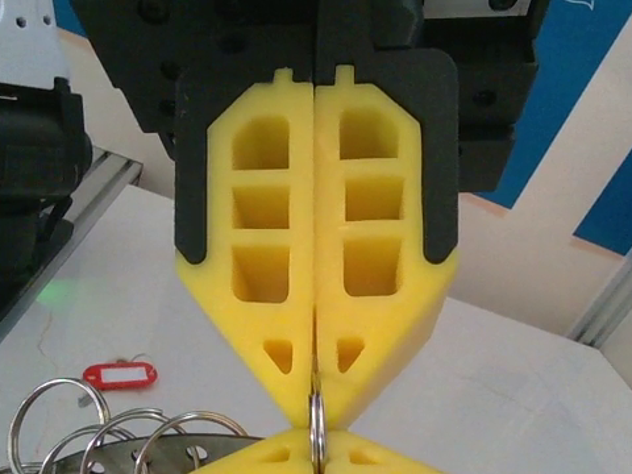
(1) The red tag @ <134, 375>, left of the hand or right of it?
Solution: Left
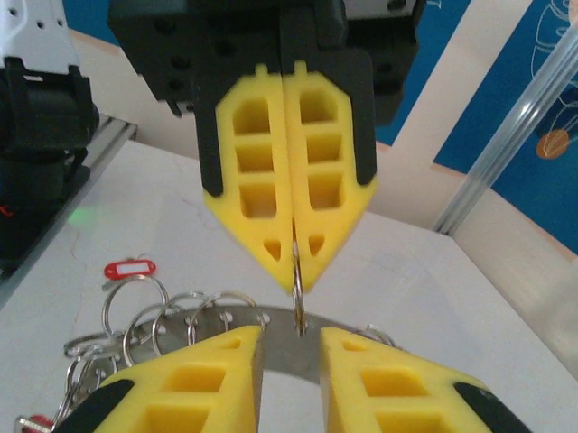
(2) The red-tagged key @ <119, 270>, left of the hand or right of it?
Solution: Left
